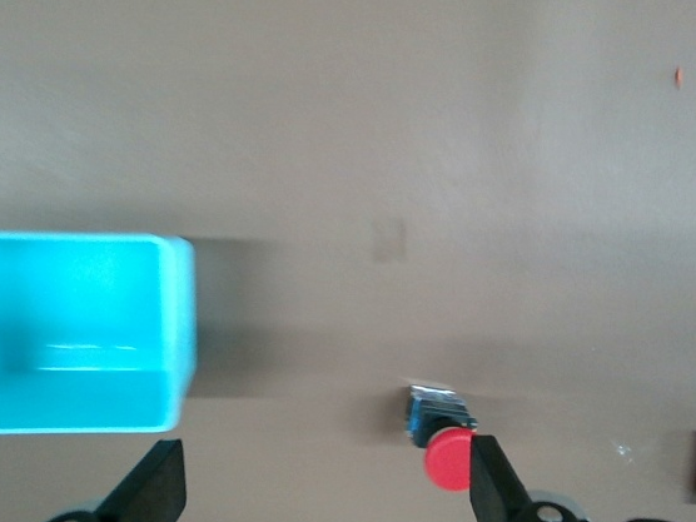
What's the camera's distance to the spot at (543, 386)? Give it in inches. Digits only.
13.9
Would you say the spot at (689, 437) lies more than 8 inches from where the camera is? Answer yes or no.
yes
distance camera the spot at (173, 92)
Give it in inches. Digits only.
12.1
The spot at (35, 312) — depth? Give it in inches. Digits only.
12.7
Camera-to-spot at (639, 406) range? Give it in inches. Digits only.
14.2
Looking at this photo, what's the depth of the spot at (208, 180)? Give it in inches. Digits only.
12.5
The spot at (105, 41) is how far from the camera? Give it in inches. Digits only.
11.9
